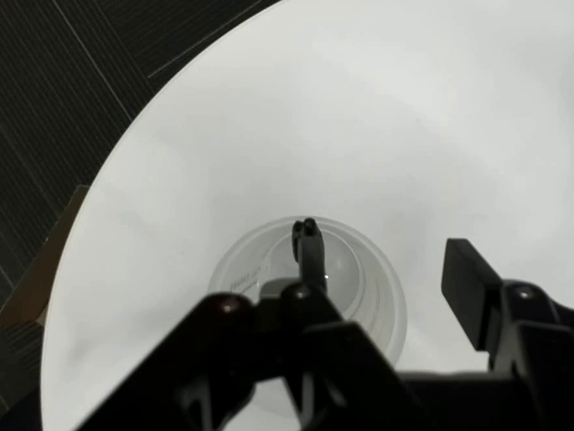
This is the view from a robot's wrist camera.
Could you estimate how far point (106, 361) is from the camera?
0.34 m.
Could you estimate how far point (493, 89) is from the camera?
0.31 m.
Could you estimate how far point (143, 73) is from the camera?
1.04 m.
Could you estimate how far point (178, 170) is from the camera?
0.33 m.
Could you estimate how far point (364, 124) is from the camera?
0.32 m.
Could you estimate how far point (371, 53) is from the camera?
0.32 m.
